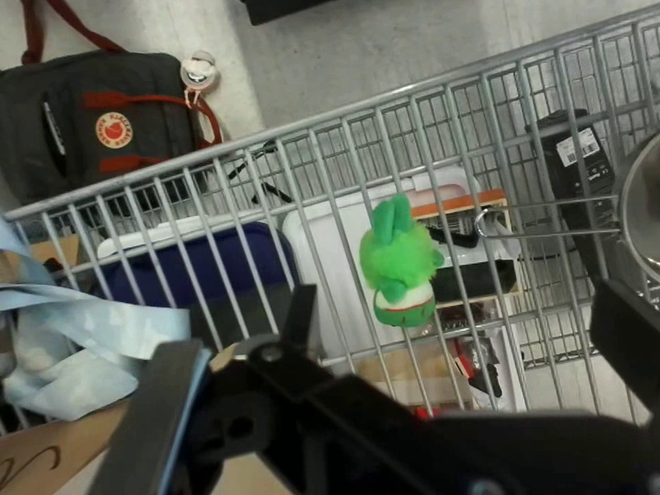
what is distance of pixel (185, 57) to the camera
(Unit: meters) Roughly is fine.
1.04

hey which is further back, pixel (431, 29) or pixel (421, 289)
pixel (431, 29)

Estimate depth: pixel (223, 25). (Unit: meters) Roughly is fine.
1.01

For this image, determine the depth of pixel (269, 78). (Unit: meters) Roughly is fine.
1.02

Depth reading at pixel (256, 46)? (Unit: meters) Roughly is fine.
1.01

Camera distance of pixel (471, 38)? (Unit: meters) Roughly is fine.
0.94

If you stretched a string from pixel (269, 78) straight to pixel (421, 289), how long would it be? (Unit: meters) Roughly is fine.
0.83

